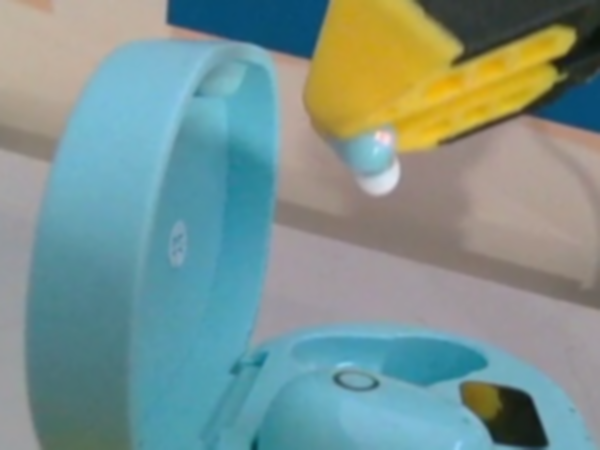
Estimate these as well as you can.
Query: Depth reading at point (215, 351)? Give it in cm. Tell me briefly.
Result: Its depth is about 9.5 cm.
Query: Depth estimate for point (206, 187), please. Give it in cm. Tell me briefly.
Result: Depth: 9.4 cm.
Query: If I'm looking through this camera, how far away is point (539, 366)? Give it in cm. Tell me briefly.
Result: 56.1 cm from the camera.
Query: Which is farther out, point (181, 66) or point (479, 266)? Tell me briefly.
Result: Point (479, 266), it's more distant.
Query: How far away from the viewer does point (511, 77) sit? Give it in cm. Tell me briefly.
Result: Somewhere near 19.7 cm.
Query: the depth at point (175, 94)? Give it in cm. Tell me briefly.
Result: Somewhere near 6.5 cm.
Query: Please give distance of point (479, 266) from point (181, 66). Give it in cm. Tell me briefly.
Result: ~69.1 cm
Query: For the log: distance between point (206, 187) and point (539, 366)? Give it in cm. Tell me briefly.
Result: That's roughly 51.3 cm.
